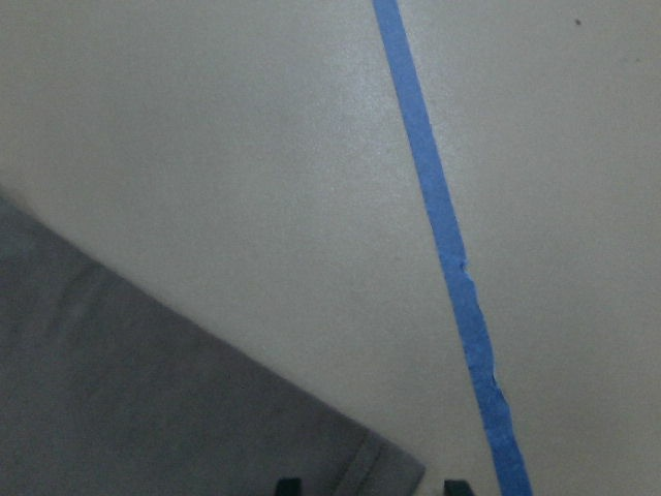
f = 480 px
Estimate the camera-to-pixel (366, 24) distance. 20.8 cm
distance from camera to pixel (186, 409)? 17.2 cm
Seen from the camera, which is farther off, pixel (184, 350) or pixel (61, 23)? pixel (61, 23)
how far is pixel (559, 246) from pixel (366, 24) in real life 12.3 cm
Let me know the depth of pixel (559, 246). 17.9 cm
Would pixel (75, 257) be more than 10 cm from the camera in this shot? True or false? true
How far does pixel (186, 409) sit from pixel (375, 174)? 11.4 cm
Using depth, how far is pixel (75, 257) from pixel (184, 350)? 5.9 cm
